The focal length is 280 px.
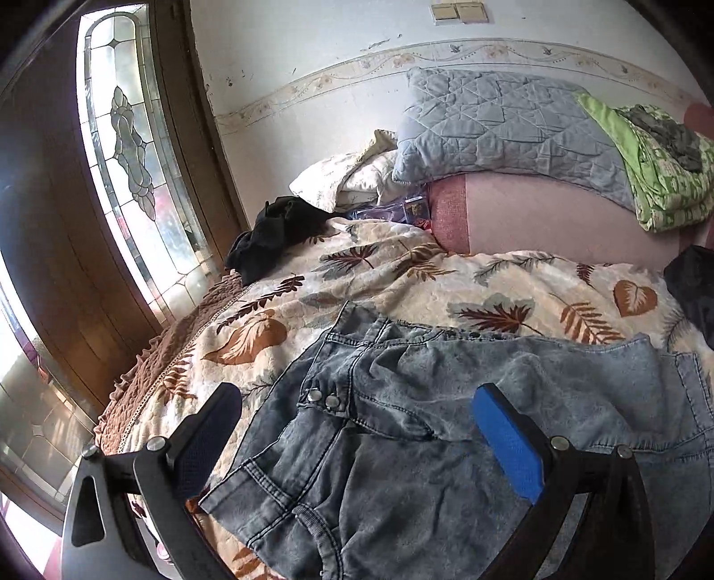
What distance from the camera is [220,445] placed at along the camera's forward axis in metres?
0.085

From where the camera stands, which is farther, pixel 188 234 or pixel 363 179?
pixel 188 234

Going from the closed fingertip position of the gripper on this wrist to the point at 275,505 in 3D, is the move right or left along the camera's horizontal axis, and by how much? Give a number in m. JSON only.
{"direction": "left", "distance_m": 0.071}

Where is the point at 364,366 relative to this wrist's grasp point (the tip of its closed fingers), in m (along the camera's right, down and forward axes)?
(0.010, 0.032, 0.170)

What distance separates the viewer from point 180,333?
49.1 cm

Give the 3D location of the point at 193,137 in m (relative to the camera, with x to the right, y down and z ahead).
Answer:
(-0.671, -0.703, 0.824)

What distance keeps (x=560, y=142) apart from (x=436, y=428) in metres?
0.597

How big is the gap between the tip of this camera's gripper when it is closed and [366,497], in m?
0.133

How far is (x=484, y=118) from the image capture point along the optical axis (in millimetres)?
453

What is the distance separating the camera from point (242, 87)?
82.4 centimetres

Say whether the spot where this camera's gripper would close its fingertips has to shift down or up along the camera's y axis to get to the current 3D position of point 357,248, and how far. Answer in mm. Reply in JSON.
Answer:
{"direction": "up", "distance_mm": 166}

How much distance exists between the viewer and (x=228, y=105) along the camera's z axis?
895mm

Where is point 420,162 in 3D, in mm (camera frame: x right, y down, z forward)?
(148, -334, 557)

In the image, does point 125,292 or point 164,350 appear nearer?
point 164,350

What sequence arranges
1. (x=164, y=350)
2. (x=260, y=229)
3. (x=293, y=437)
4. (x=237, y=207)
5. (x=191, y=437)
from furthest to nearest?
(x=237, y=207) → (x=260, y=229) → (x=164, y=350) → (x=293, y=437) → (x=191, y=437)

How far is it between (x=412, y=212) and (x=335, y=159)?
0.931 ft

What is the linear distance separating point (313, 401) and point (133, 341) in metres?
0.855

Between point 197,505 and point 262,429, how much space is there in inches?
5.09

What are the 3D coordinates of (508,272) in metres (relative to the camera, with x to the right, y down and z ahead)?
(0.296, -0.066, 0.469)

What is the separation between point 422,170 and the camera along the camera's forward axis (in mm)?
571

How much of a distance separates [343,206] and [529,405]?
0.637 metres

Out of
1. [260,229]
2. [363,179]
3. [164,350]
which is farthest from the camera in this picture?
[260,229]

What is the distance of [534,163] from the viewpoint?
43.7 cm

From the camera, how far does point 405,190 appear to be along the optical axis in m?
0.619

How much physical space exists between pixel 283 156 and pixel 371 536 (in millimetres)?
1183

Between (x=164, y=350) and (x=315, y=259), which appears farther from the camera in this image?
(x=315, y=259)

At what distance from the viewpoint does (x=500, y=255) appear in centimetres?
54.8
